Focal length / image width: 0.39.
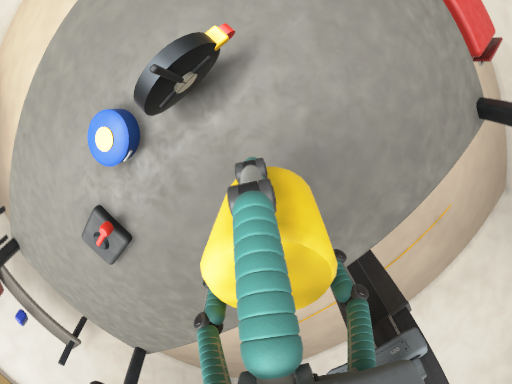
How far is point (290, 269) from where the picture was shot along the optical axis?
0.346 feet

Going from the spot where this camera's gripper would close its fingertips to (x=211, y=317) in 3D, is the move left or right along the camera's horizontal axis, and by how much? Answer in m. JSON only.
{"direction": "left", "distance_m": 0.040}

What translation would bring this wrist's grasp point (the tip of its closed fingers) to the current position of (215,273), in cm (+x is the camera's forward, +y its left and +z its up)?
(-6.2, 3.3, -1.8)

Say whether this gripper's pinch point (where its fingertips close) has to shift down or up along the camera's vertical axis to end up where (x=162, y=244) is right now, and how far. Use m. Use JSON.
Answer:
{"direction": "down", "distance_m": 0.088}

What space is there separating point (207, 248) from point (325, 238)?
6.9cm

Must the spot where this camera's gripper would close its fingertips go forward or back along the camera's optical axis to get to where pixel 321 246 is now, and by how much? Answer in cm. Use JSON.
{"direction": "back", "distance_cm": 7.2}

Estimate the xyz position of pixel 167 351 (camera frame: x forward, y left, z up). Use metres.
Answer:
(2.268, 1.448, -2.610)

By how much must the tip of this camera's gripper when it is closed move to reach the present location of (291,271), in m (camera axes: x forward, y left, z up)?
(-0.067, -0.012, -0.014)

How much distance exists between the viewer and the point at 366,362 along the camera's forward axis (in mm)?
61

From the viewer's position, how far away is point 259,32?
0.254 meters

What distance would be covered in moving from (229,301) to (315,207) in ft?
0.305

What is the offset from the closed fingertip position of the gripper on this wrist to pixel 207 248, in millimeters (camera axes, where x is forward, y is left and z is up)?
(-64, 37, -1)

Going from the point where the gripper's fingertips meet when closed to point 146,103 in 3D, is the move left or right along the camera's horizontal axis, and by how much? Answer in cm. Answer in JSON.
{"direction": "left", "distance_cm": 13.3}

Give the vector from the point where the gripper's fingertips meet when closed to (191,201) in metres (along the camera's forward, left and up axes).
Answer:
(0.193, 0.133, 0.013)

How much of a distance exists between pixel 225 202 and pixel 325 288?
0.314 feet

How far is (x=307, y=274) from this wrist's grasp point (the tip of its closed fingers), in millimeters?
71

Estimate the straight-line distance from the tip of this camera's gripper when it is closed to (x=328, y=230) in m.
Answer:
0.280

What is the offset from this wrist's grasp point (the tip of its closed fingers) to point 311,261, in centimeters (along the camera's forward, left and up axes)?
(-7.1, -2.2, -0.7)

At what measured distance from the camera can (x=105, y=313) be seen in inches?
21.77

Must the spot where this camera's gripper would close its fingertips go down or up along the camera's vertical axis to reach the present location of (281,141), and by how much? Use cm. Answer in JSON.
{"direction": "up", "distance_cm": 11.8}
